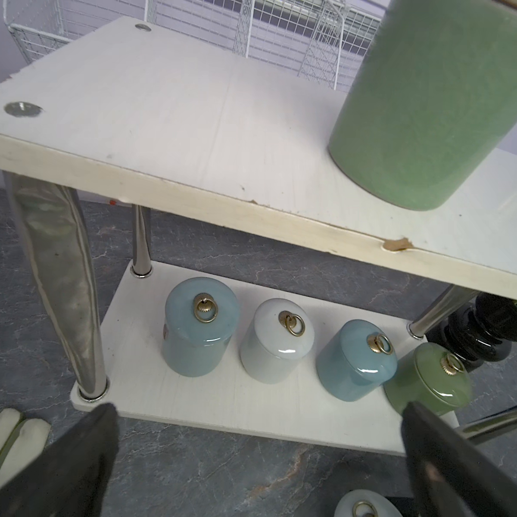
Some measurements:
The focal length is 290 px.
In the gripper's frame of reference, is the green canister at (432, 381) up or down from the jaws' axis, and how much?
The up/down offset of the green canister at (432, 381) from the tool axis, in the tool frame, is 19.6 cm down.
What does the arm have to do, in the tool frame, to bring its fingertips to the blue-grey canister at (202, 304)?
Move the gripper 5.3 cm left, 9.2 cm down and 18.7 cm forward.
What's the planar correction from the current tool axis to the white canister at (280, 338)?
To center the white canister at (280, 338) on the tool axis, the gripper moves 2.9 cm right and 13.3 cm down.
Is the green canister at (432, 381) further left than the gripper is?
No
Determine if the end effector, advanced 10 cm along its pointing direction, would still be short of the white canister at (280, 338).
Yes
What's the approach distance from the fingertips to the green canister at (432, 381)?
About 18.4 cm, forward only.
